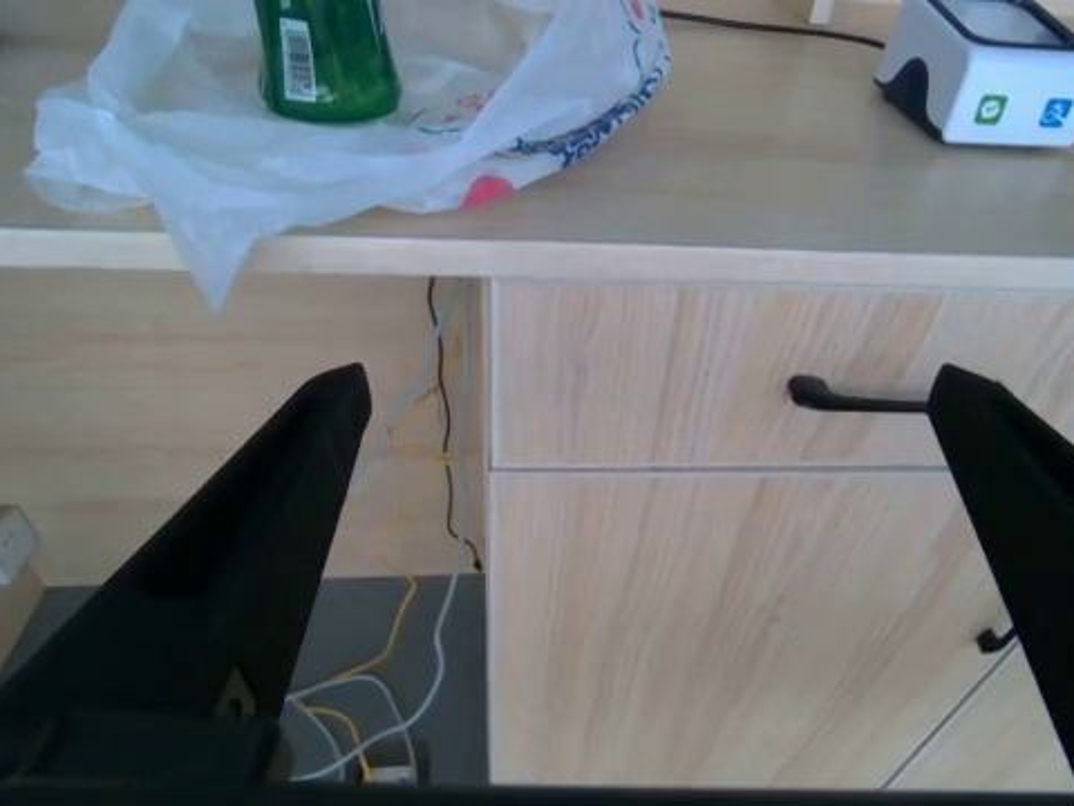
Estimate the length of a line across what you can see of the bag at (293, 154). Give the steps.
True size ~ 22.6 cm
Opposite edges: (39, 154), (587, 154)
Size in the image = 587 - 39 = 548 px
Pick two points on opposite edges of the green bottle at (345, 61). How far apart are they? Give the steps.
True size ~ 5.7 cm
Opposite edges: (265, 61), (392, 61)
Size in the image = 392 - 265 = 127 px
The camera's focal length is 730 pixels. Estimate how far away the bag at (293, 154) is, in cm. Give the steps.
Depth = focal length * true size / size in the image = 730 * 22.6 / 548 = 30.1 cm
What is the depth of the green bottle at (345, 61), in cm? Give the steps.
Depth = focal length * true size / size in the image = 730 * 5.7 / 127 = 32.8 cm
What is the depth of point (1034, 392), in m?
0.42
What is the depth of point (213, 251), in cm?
27.0
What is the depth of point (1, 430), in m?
0.93
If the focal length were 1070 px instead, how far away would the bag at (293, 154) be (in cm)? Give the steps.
Depth = focal length * true size / size in the image = 1070 * 22.6 / 548 = 44.1 cm
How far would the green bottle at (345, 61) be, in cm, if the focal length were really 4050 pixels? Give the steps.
Depth = focal length * true size / size in the image = 4050 * 5.7 / 127 = 181.8 cm
